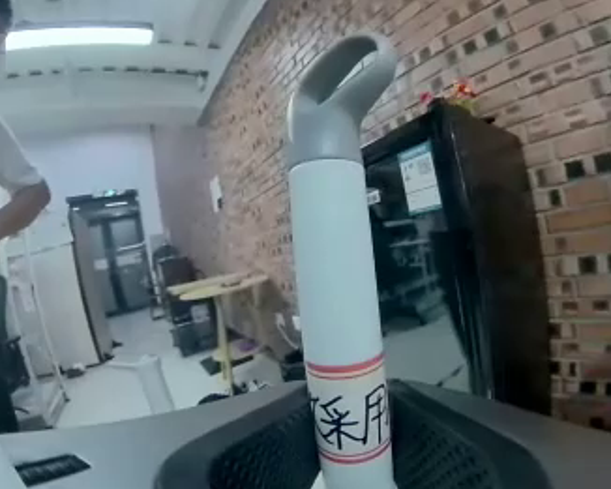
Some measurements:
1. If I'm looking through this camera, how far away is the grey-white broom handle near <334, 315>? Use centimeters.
The grey-white broom handle near <334, 315> sits about 8 cm away.
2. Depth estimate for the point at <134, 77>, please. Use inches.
Around 104 in.
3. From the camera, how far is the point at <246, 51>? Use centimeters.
Depth: 195 cm.
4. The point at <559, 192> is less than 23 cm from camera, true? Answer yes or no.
no
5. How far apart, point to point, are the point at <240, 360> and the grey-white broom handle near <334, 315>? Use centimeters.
256 cm
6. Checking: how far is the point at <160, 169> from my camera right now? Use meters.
It's about 5.08 m away.
